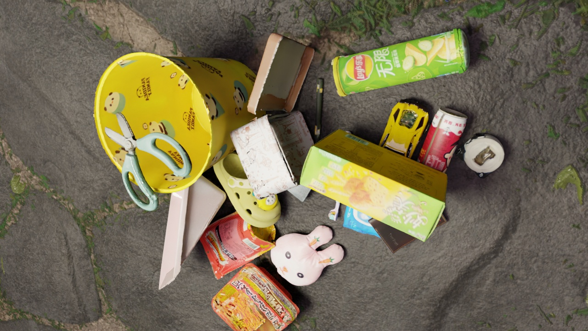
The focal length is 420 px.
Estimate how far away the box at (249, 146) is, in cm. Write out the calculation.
Opposite edges: (274, 33), (265, 197)
True size parallel to the image plane ≈ 29.2 cm
Size in pixels = √((274 - 265)² + (197 - 33)²) = 164 px
Distance = focal length × true size / size in pixels = 420 × 29.2 / 164 = 74.8 cm
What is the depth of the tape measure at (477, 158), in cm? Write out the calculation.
Opposite edges: (468, 139), (498, 168)
True size parallel to the image plane ≈ 7.1 cm
Size in pixels = √((498 - 468)² + (168 - 139)²) = 42 px
Distance = focal length × true size / size in pixels = 420 × 7.1 / 42 = 71.0 cm
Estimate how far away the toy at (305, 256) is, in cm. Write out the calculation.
Opposite edges: (275, 267), (333, 232)
True size parallel to the image plane ≈ 14.6 cm
Size in pixels = √((333 - 275)² + (267 - 232)²) = 68 px
Distance = focal length × true size / size in pixels = 420 × 14.6 / 68 = 90.2 cm
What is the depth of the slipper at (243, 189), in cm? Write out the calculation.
Opposite edges: (216, 162), (275, 223)
True size parallel to the image plane ≈ 17.7 cm
Size in pixels = √((275 - 216)² + (223 - 162)²) = 85 px
Distance = focal length × true size / size in pixels = 420 × 17.7 / 85 = 87.5 cm
